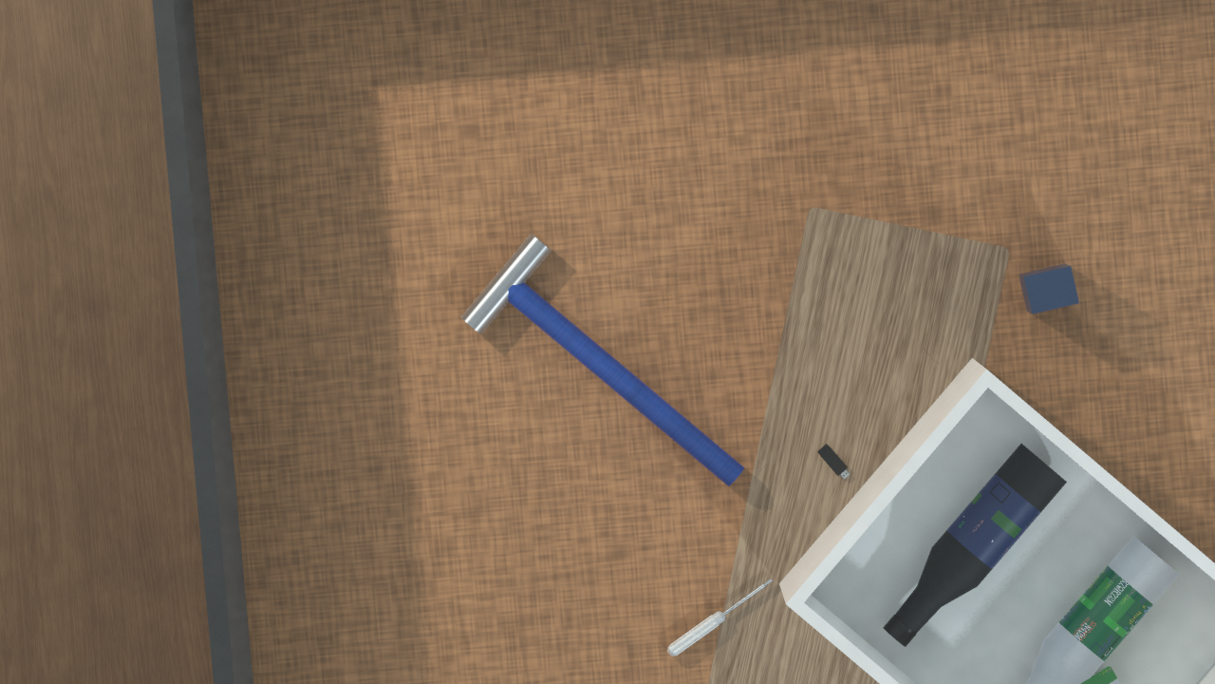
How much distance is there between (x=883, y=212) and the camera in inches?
168.83

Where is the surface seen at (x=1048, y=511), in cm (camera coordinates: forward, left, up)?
(430.3, -44.5, -17.1)

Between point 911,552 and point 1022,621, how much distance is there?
0.13m

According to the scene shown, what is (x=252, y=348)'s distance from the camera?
14.102 feet

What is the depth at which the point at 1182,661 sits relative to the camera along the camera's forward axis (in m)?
4.31

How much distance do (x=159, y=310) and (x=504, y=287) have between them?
0.99 metres

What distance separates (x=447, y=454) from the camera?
4.30 m

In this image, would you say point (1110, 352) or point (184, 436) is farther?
point (184, 436)

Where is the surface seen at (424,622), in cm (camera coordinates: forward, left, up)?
(431.5, 18.5, -28.4)

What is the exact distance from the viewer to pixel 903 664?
431.3 centimetres

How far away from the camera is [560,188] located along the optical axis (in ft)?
14.07

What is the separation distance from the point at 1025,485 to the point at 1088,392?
0.13m

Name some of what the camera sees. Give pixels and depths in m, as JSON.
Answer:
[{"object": "plug", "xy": [833, 461], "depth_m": 4.298}, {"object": "hammer", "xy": [591, 354], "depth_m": 4.272}]

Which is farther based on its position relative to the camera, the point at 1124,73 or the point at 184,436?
the point at 184,436

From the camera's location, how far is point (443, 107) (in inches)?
168.63

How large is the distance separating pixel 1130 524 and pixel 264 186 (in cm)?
93.8

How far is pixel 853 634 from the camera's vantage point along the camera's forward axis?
14.013ft
